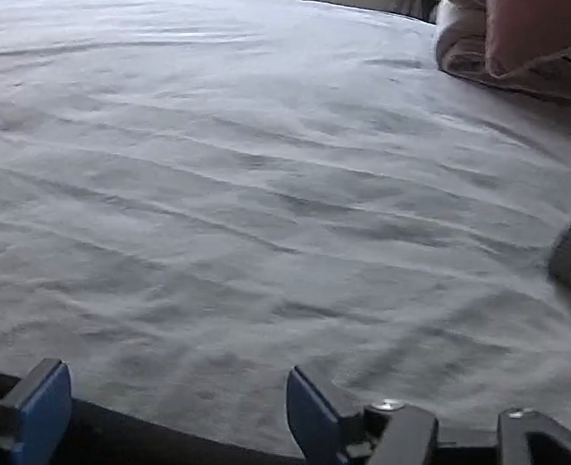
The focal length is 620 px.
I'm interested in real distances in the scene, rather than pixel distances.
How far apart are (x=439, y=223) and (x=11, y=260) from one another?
0.267 meters

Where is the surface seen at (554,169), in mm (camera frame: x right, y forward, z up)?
(258, 542, 58)

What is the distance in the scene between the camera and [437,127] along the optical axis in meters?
0.599

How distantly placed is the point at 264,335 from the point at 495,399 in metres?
0.107

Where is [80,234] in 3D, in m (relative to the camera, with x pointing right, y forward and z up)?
(-0.108, 0.312, -0.001)

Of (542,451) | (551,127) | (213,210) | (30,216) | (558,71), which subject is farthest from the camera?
(558,71)

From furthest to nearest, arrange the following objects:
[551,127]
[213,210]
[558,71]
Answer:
[558,71]
[551,127]
[213,210]

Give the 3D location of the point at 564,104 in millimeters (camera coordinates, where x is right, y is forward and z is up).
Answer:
(419, 830, 183)

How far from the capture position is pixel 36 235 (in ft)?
0.989

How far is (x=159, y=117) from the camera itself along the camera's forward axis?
0.502 metres

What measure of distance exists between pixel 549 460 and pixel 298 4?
1401mm

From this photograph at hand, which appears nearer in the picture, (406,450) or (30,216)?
(406,450)

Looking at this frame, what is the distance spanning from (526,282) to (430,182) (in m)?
0.134

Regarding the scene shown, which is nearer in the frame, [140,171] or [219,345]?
[219,345]

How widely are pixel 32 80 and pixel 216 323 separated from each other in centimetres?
40.6

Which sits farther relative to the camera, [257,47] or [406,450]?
[257,47]

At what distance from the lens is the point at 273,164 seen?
0.448 metres

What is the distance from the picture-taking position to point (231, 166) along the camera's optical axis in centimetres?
43.3

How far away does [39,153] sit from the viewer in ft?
1.305

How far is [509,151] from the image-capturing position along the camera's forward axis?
566 mm

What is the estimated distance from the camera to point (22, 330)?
232 millimetres

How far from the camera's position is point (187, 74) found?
2.110ft

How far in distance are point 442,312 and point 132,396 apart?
167 mm
